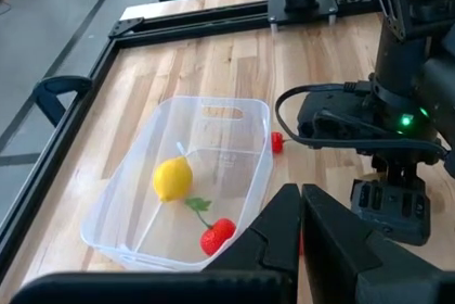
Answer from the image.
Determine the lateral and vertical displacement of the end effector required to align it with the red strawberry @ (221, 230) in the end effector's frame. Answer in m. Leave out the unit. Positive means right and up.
[-0.067, -0.164]
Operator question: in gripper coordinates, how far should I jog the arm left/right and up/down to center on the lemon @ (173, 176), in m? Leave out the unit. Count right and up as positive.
[-0.130, -0.126]
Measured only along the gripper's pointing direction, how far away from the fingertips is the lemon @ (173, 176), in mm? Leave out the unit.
282
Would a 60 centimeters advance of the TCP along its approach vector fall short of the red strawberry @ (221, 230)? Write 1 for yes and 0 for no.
0
